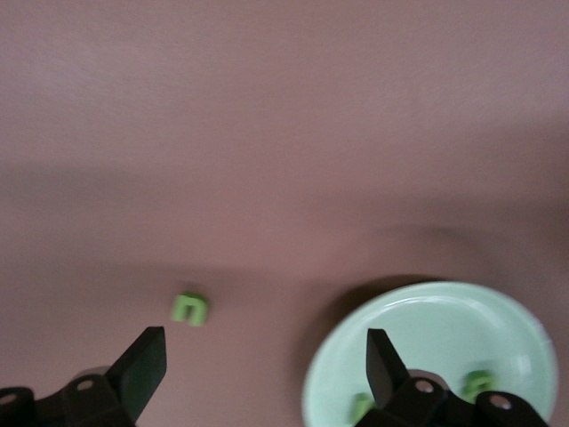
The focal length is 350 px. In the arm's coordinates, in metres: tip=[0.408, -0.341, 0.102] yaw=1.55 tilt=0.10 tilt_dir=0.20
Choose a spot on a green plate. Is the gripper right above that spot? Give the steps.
Green plate: pixel (451, 329)
Spot straight below the gripper: (271, 269)
Error right in the picture ~ 0.149 m
Error up in the picture ~ -0.056 m
Picture right, in the arm's axes = (cos(yaw), sin(yaw)) = (cos(1.55), sin(1.55)) = (0.021, 1.000)
Picture up, in the arm's axes = (-sin(yaw), cos(yaw)) = (-1.000, 0.021)
Move = error right * picture right + error up * picture up = 0.149 * (0.021, 1.000) + (-0.056) * (-1.000, 0.021) = (0.059, 0.148) m
New position = tip + move = (0.408, -0.341) + (0.059, 0.148) = (0.467, -0.193) m
Distance to move = sqrt(0.059**2 + 0.148**2) = 0.159 m
Lined up (within 0.02 m)? 0.159 >= 0.02, so no
